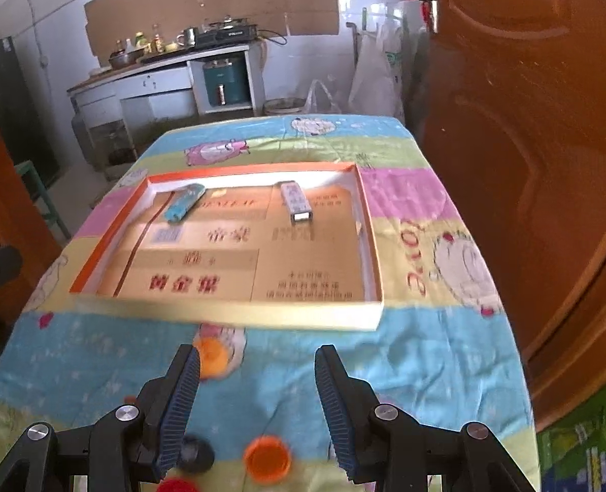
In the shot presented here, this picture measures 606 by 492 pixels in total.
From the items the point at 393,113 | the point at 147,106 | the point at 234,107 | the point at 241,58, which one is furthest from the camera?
the point at 147,106

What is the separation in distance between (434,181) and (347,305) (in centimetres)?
29.4

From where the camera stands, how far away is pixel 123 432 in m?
0.059

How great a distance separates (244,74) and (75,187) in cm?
154.1

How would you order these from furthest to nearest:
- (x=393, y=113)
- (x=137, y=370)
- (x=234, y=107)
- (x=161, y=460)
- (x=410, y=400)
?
(x=234, y=107) → (x=393, y=113) → (x=137, y=370) → (x=410, y=400) → (x=161, y=460)

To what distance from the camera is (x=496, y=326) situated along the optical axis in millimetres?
247

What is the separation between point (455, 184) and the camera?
2.813 ft

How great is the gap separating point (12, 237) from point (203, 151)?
0.366 meters

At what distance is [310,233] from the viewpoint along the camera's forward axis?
33.7 centimetres

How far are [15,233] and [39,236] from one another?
0.149 ft

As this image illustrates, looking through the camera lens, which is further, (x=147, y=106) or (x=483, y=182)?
(x=147, y=106)

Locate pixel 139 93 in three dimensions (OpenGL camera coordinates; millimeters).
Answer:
(-916, 922, -1499)

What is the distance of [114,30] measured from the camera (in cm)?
157.3

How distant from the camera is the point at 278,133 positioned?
575 millimetres

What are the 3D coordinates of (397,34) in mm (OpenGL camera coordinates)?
(467, 975, -1163)

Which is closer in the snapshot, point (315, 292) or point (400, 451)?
point (400, 451)

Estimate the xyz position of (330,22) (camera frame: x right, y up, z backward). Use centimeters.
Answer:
(23.0, 145.8, -165.9)

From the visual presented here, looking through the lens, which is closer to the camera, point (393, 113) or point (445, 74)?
point (445, 74)

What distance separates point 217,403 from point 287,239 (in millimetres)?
183

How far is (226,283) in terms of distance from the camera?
0.961 ft

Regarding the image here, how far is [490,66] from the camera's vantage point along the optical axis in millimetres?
548

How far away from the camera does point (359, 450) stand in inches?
2.61

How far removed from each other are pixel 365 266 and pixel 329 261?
36mm
